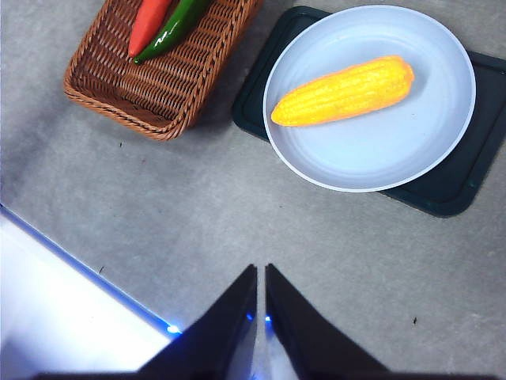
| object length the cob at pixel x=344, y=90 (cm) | 13.7 |
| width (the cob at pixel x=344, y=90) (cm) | 4.4 |
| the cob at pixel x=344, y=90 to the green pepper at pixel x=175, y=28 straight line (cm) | 22.8 |
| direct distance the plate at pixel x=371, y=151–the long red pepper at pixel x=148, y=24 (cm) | 30.8 |
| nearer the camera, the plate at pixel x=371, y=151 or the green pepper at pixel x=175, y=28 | plate |
